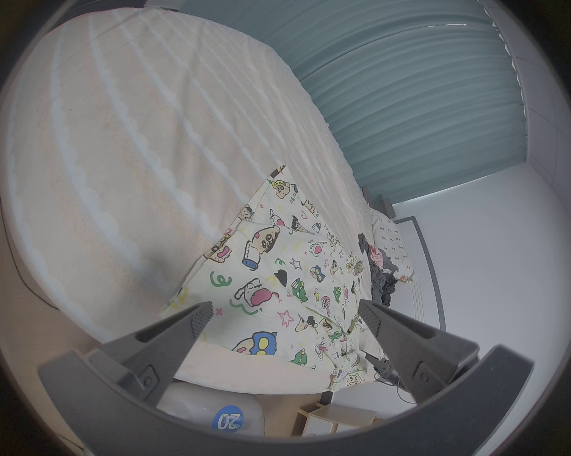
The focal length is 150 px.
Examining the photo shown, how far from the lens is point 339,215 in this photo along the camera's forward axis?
1.854ft

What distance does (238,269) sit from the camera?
16.2 cm

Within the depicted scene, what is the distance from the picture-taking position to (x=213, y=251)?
156 millimetres

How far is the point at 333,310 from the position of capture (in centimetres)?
34.4

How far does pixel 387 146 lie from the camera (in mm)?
1221

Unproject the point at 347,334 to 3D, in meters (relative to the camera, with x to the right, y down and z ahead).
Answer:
(0.173, 0.292, 0.352)

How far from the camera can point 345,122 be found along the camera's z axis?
1.195 meters

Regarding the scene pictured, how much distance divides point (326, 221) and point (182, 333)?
0.431m

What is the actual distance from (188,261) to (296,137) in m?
0.466

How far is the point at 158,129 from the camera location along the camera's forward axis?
0.133m

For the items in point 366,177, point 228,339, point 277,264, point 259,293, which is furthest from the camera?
point 366,177

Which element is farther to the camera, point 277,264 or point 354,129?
point 354,129

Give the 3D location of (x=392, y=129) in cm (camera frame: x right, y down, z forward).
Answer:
(100.6, -91.5, 109.7)

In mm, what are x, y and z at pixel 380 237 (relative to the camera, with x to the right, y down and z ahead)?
(772, 80, 1120)

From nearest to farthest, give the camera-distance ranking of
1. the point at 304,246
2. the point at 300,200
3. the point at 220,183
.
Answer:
1. the point at 220,183
2. the point at 304,246
3. the point at 300,200

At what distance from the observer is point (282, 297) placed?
7.66 inches

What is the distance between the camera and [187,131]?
0.166 m

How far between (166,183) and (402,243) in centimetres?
170.3

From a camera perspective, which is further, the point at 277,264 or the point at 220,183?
the point at 277,264

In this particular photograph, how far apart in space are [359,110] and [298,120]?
40.86 inches

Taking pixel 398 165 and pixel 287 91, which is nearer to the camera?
pixel 287 91

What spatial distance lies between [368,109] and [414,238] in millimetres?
1278

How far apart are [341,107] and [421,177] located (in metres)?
1.161
